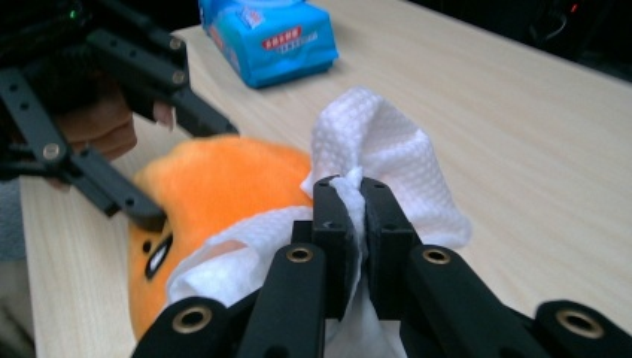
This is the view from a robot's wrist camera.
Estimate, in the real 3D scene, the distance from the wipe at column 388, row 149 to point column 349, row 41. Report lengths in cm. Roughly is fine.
about 38cm
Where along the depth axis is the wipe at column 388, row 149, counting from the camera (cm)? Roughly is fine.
about 13cm
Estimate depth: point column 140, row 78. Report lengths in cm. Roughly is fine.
about 16cm
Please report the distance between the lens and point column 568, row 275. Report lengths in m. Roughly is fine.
about 0.21m
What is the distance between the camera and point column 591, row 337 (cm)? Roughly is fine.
about 5cm
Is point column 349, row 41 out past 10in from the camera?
yes
